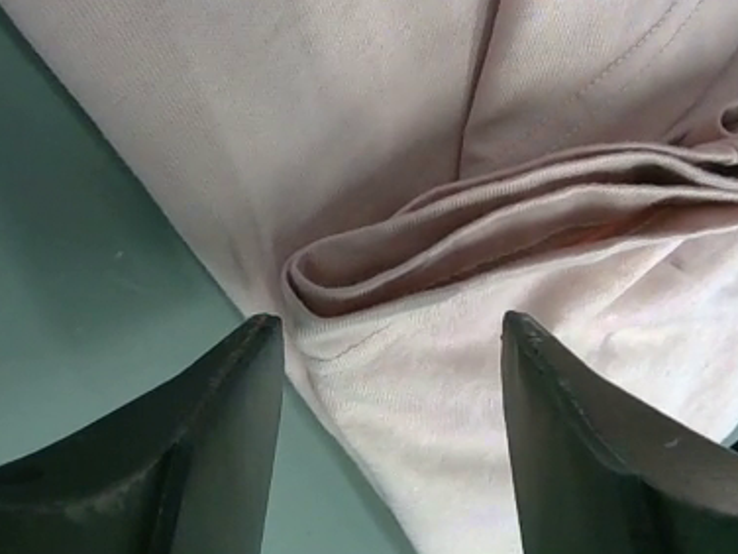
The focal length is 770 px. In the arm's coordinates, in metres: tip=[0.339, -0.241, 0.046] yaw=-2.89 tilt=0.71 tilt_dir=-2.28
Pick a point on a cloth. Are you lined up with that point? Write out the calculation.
Cloth: at (450, 46)
Where the gripper would land if lowered vertically: (366, 313)
Gap right in the picture ≈ 0.029 m
Gap up in the picture ≈ 0.047 m
Picture right, in the arm's axes = (cos(yaw), sin(yaw)) = (cos(-2.89), sin(-2.89)) = (-0.969, -0.249)
Picture up, in the arm's axes = (-sin(yaw), cos(yaw)) = (0.249, -0.969)
Move = gap right × picture right + gap up × picture up = 0.029 × (-0.969, -0.249) + 0.047 × (0.249, -0.969) = (-0.016, -0.053) m
New position = tip + move = (0.339, -0.241) + (-0.016, -0.053) = (0.323, -0.294) m
Length of the move = √((-0.016)² + (-0.053)²) = 0.055 m
Lined up (within 0.02 m)? 0.055 ≥ 0.02, so no
